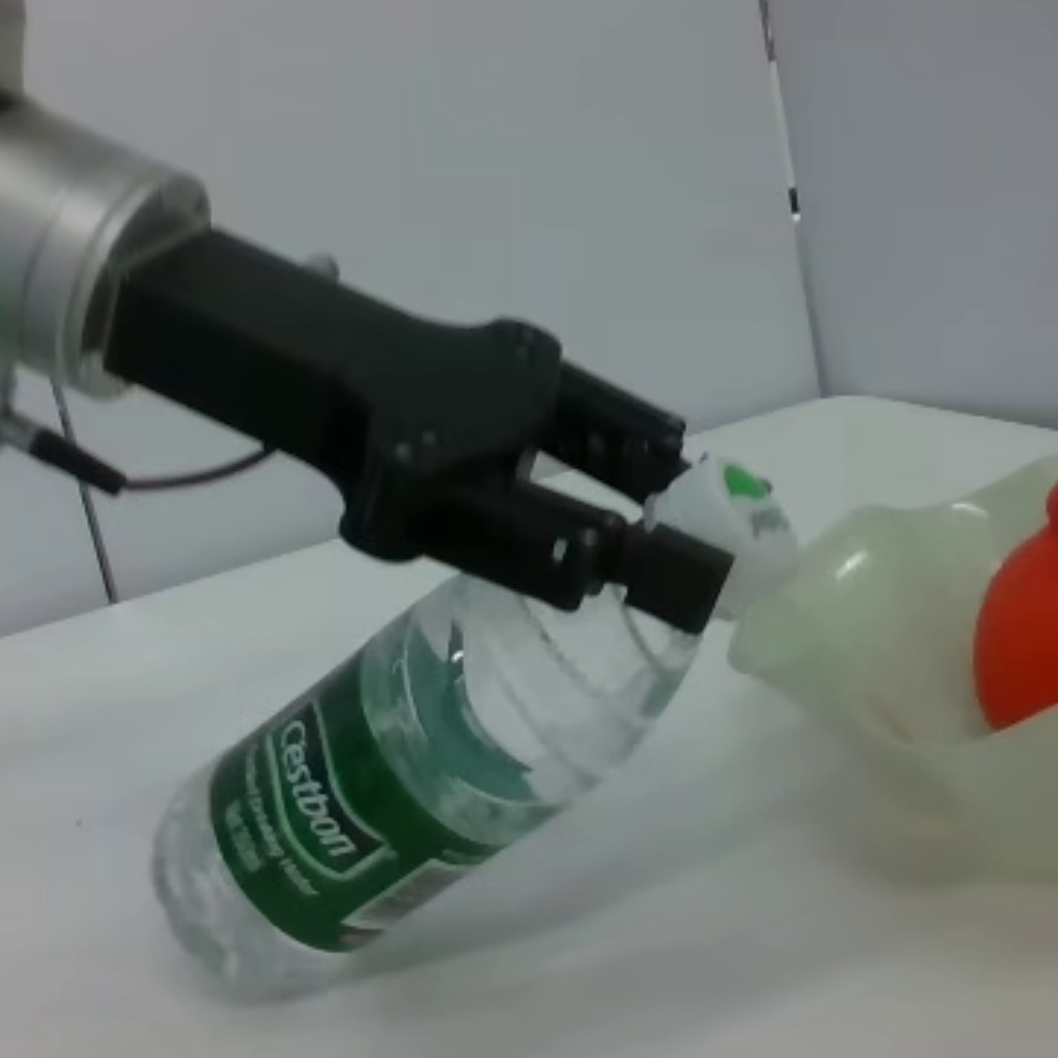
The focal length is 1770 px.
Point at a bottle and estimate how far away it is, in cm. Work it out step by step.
Pixel: (487, 710)
Endpoints: (345, 664), (487, 854)
Span in pixels = √((487 − 345)² + (854 − 664)²) = 237 px
Physical span ≈ 5.5 cm
Depth = focal length × physical span / span in pixels = 1770 × 5.5 / 237 = 41.1 cm
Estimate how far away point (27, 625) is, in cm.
84.2
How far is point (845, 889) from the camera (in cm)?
44.4
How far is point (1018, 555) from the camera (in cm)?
49.5
